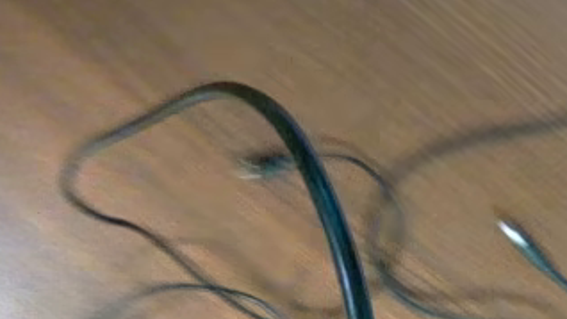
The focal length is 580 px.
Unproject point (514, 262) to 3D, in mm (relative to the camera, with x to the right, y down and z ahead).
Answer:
(156, 70, 370)

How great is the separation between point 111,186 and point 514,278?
272 mm

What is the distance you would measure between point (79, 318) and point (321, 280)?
5.89 inches

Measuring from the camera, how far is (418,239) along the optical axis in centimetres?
37.7

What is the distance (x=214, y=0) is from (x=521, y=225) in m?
0.267

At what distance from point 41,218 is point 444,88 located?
0.918 ft

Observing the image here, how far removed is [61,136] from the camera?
0.406 meters

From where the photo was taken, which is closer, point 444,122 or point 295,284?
point 295,284

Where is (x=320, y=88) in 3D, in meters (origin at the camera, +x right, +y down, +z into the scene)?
(0.027, -0.049, 0.409)

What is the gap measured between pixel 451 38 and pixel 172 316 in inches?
10.70

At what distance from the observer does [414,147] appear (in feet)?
1.296

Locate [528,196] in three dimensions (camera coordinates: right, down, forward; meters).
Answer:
(0.171, 0.026, 0.382)

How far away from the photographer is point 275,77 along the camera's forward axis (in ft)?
1.353

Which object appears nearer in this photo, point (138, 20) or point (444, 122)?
point (444, 122)

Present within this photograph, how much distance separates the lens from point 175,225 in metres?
0.387

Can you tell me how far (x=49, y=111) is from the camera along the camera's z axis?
41.1 centimetres

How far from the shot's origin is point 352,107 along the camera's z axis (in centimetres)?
40.4

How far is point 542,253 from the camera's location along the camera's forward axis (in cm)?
37.1

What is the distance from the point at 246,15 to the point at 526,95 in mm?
209

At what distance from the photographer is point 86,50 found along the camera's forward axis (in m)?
0.422

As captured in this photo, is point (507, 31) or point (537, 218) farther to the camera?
point (507, 31)
